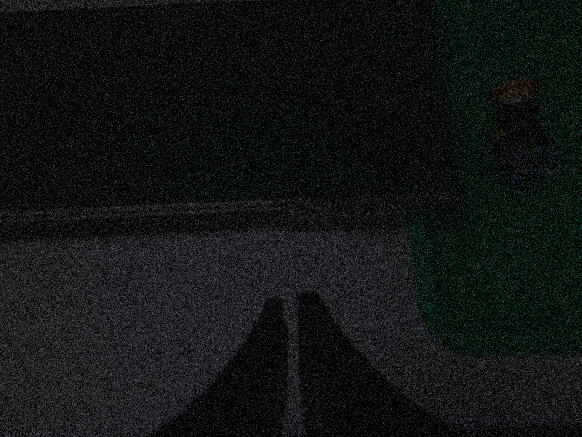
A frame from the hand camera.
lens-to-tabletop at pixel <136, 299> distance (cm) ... 32.5
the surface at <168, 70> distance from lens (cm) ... 30.7
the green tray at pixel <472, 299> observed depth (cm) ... 31.8
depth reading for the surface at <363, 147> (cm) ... 29.2
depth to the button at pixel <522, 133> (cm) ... 32.4
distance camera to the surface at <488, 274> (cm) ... 32.2
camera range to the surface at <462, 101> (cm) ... 36.5
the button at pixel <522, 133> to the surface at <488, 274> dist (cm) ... 10.5
